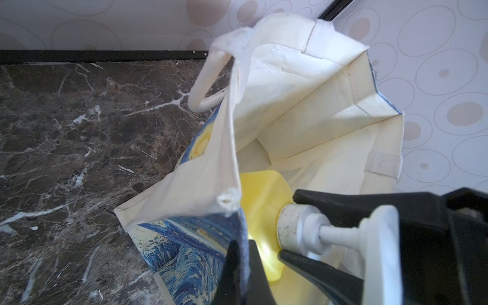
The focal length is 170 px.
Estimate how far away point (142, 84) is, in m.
0.341
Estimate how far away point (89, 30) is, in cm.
29.8
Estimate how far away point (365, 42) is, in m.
0.540
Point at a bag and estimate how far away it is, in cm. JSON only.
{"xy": [304, 119], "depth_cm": 30.1}
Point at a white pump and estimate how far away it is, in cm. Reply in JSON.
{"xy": [307, 235], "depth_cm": 11.1}
